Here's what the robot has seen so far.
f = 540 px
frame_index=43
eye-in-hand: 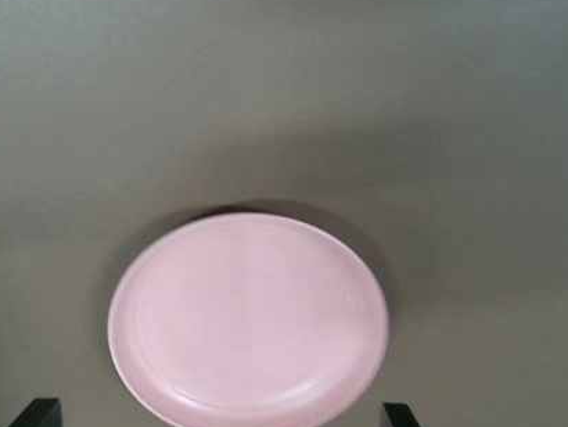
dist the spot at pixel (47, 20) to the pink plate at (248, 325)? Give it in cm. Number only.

24.3

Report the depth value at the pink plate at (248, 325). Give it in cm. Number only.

39.9

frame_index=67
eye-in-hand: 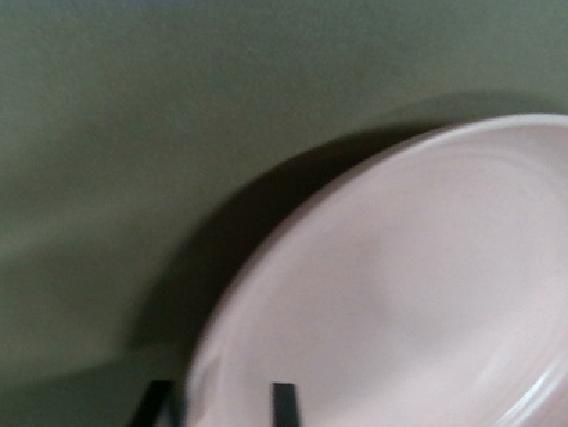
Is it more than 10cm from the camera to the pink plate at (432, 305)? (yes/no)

Yes.

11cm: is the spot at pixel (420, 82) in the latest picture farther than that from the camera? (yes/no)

Yes.

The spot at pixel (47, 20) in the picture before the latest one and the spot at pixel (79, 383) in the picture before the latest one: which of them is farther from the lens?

spot at pixel (79, 383) in the picture before the latest one

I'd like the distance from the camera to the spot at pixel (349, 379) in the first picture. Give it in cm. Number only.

41.2

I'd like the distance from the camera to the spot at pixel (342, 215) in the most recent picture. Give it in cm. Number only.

15.9

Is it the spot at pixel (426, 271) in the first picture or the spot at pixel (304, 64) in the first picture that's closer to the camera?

spot at pixel (304, 64) in the first picture

